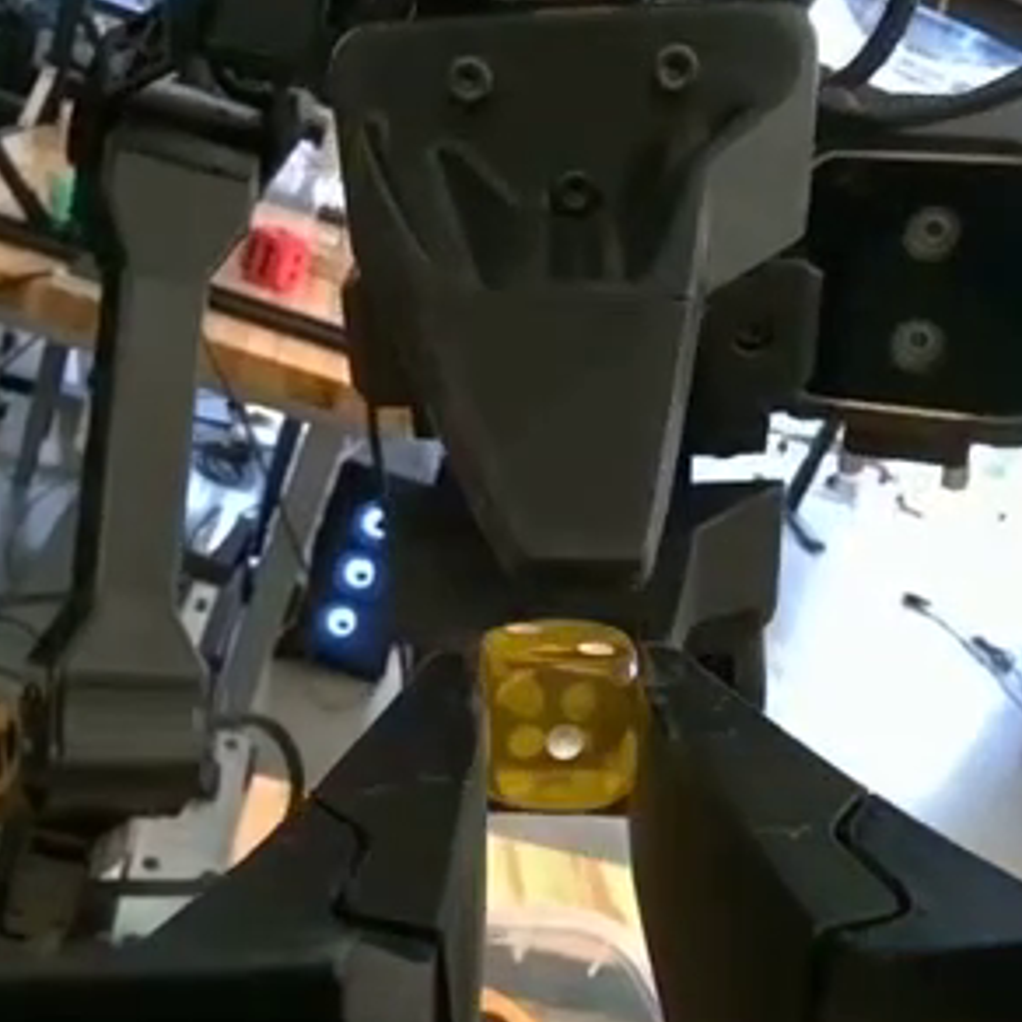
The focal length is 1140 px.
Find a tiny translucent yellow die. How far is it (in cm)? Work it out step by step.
Location: (561, 670)
Edge pixels: (565, 621), (565, 810)
Span in the image = 810 - 621 = 189 px
True span: about 1.7 cm
Depth = focal length * true span / span in the image = 1140 * 1.7 / 189 = 10.3 cm
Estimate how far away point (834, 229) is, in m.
0.179
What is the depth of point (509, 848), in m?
0.729
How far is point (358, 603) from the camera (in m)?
2.349
